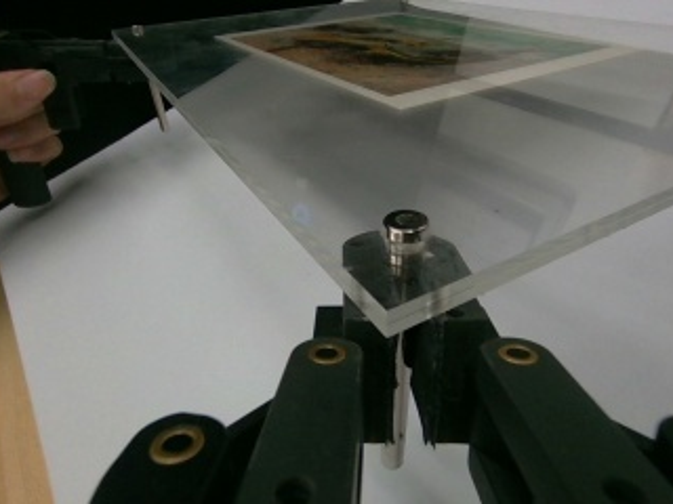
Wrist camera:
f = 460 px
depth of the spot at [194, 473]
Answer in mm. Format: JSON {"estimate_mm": 53}
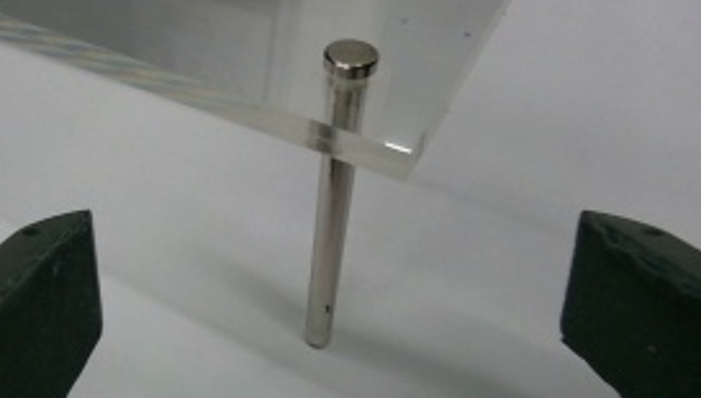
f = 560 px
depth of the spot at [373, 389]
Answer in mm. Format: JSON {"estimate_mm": 118}
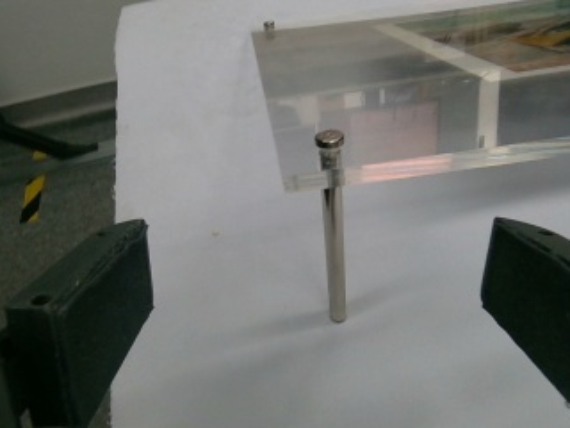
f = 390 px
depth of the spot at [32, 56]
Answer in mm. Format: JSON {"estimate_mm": 1120}
